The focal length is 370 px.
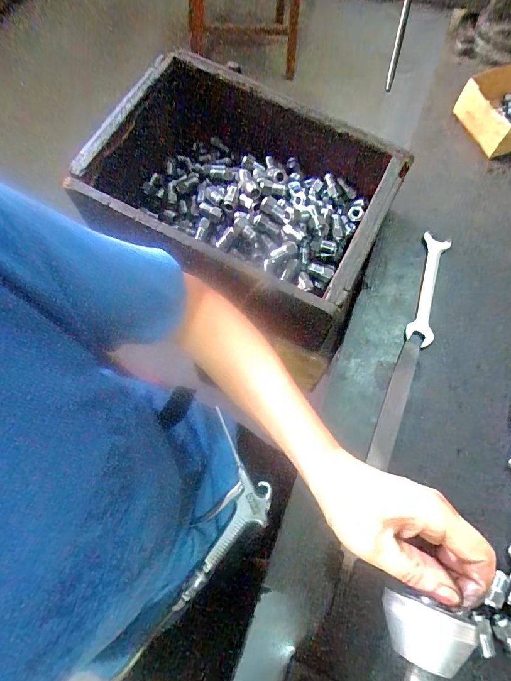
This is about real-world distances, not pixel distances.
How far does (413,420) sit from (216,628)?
34.7 cm

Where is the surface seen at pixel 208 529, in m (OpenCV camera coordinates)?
(-0.062, 0.247, 0.483)

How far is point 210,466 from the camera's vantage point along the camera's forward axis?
0.505m

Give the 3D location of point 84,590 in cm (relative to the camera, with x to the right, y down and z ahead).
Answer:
(-11.7, 17.1, 25.3)

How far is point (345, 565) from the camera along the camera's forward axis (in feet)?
1.200

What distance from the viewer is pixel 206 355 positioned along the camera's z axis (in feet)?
1.093

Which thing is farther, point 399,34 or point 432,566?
point 399,34

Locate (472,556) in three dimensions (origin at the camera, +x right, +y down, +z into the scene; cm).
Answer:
(12.7, 12.7, 21.4)

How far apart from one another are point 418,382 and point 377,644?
0.889 ft

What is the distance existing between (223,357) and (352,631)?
0.282 meters

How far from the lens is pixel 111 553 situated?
274 mm

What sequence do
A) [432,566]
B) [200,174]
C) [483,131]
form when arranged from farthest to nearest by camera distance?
[483,131]
[200,174]
[432,566]

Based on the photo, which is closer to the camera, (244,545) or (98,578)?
(98,578)

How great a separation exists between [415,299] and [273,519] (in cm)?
34.9

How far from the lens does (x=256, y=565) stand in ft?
1.538

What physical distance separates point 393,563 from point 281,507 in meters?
0.291

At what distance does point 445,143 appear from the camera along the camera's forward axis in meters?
0.640

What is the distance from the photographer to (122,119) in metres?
0.468

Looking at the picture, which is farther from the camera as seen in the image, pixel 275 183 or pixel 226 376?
pixel 275 183

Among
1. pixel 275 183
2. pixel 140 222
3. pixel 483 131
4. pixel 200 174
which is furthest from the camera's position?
pixel 483 131

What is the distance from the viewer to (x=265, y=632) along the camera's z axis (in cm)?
35.5

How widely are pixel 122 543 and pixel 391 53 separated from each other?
885mm

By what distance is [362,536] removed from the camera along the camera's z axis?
229 mm
